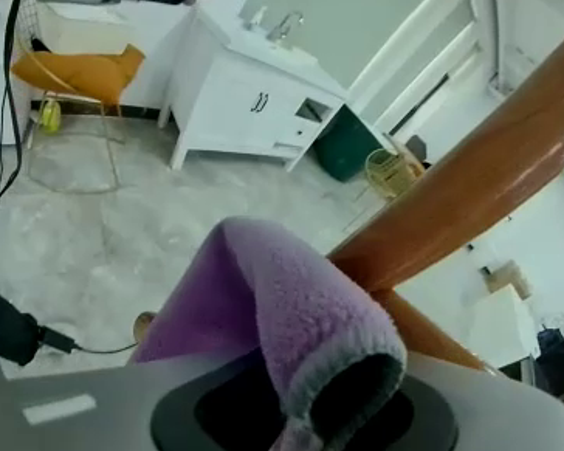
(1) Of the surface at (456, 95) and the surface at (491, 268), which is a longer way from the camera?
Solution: the surface at (491, 268)
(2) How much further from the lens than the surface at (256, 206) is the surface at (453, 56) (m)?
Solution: 0.57 meters
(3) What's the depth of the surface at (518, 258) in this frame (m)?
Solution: 3.00 meters
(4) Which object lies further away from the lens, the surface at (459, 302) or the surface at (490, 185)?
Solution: the surface at (459, 302)
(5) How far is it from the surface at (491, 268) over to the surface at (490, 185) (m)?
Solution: 5.26 meters
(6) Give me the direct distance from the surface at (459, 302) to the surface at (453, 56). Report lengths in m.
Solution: 3.06 meters
